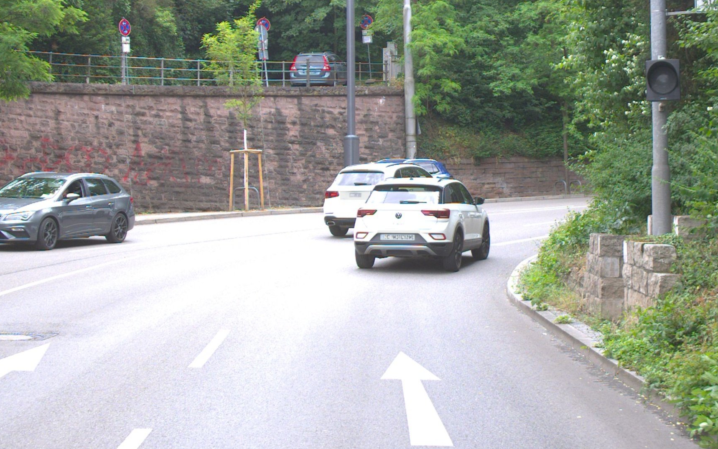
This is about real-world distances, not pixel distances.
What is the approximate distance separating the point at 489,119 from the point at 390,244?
3081cm

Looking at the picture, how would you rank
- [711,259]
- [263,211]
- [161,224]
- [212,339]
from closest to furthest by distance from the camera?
[711,259], [212,339], [161,224], [263,211]

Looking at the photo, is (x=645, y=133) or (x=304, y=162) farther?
(x=304, y=162)

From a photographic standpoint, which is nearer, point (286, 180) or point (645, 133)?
point (645, 133)

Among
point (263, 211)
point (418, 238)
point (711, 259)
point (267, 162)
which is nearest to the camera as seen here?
point (711, 259)

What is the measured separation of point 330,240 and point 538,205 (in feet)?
48.8

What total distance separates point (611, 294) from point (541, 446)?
728 cm

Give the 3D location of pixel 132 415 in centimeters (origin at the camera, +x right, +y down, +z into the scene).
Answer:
(-154, 129, 978)

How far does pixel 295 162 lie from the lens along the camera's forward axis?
47018mm

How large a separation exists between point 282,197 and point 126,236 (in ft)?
55.0

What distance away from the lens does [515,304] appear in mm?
19349

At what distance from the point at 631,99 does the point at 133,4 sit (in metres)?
35.4

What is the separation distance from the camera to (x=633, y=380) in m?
11.7

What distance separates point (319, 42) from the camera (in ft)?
206

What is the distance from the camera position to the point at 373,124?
4941 centimetres

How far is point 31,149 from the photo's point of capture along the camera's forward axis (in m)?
38.6

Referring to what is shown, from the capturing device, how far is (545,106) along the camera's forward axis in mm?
54183

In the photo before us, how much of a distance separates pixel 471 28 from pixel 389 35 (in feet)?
43.8

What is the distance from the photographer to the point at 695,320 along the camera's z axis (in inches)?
449

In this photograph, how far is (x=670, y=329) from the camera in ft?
37.4

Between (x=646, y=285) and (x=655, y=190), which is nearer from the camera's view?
(x=646, y=285)

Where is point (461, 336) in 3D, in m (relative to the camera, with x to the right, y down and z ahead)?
(1.09, 1.18, 15.22)

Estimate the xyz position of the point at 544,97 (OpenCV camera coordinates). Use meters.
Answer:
(7.01, -4.77, 53.91)
